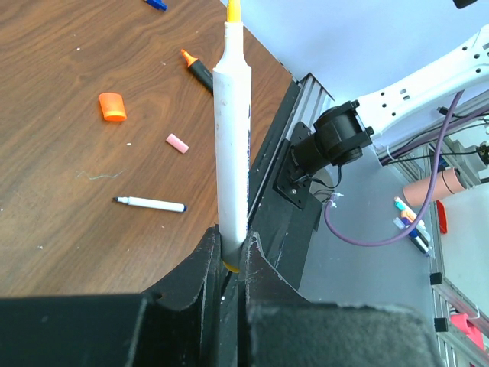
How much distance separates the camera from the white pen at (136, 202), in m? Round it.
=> The white pen at (136, 202) sits about 0.34m away.
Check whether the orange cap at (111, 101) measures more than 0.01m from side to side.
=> yes
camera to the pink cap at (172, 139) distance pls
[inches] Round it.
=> I'd say 16in.
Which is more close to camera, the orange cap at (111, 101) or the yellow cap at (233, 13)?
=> It looks like the yellow cap is nearer.
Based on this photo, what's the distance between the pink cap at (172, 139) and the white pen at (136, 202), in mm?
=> Best guess: 106mm.
